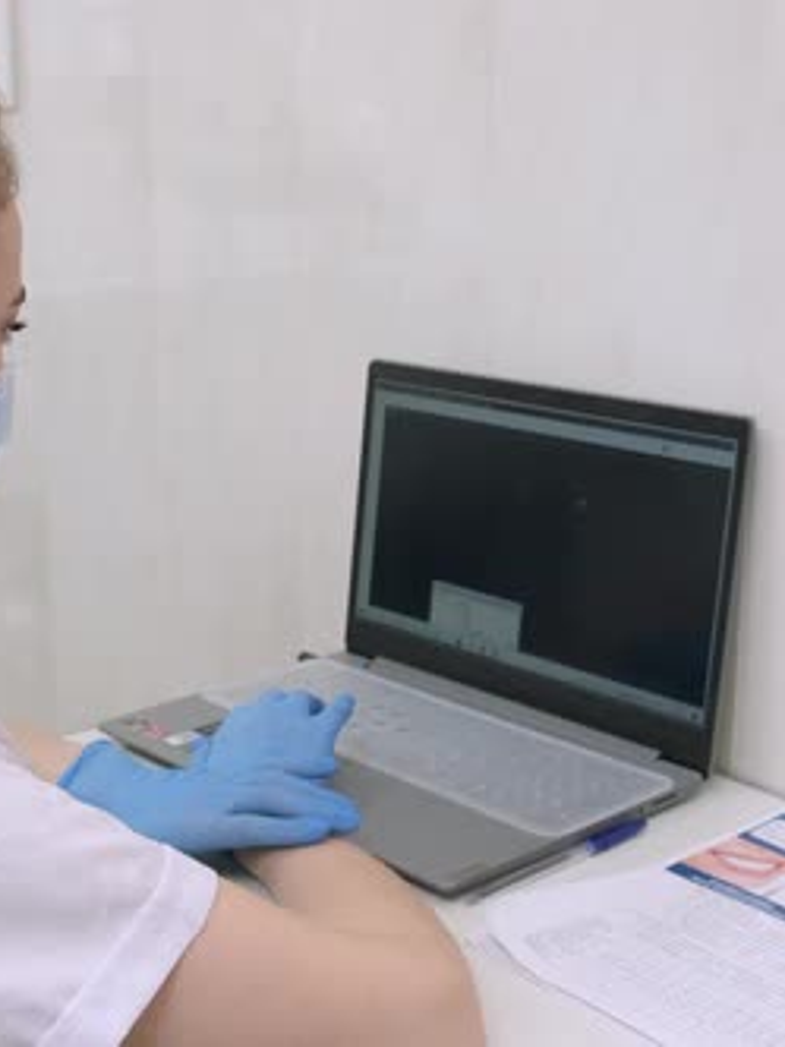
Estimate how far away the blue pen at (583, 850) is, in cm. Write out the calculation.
Edges: (466, 901), (649, 820)
Real size across the view ≈ 15.6 cm
Size in pixels = √((649 - 466)² + (901 - 820)²) = 200 px
Focal length ≈ 1640 px
Distance = focal length · real size / size in pixels = 1640 · 15.6 / 200 = 127.9 cm
